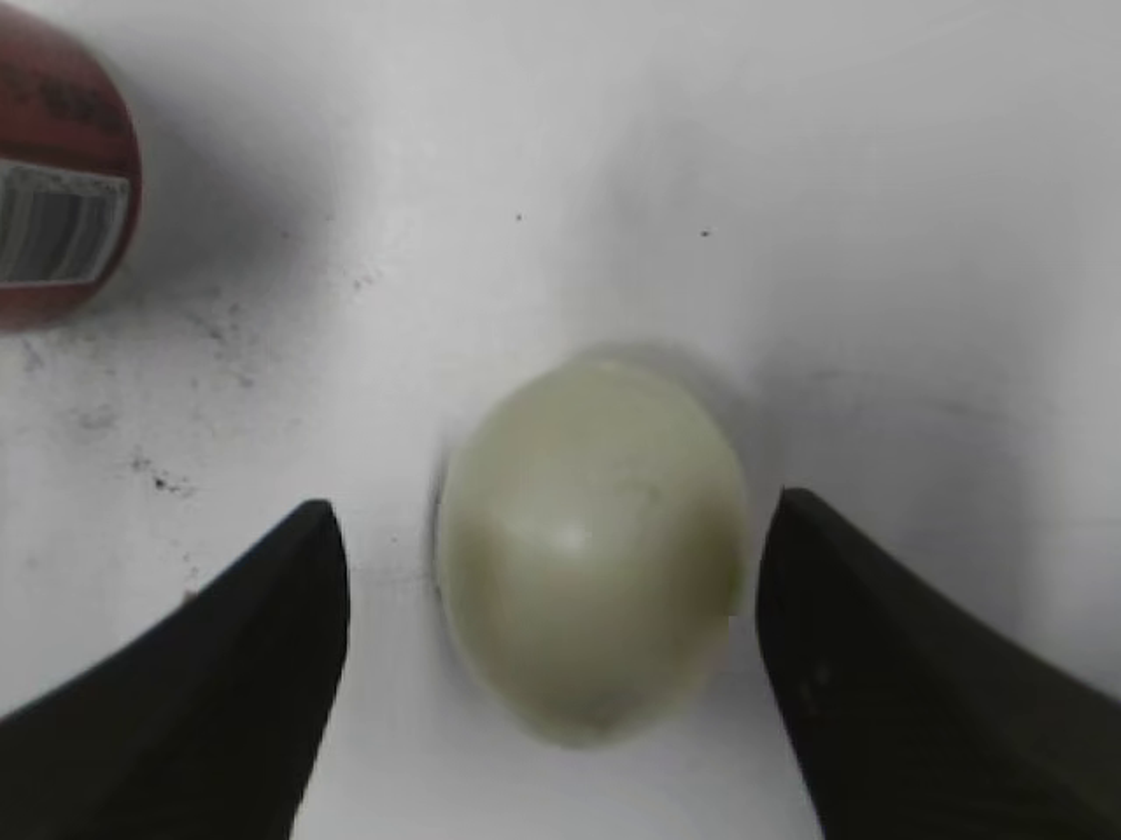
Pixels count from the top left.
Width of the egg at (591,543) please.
roughly 5.5 centimetres
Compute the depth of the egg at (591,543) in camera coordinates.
roughly 11.8 centimetres
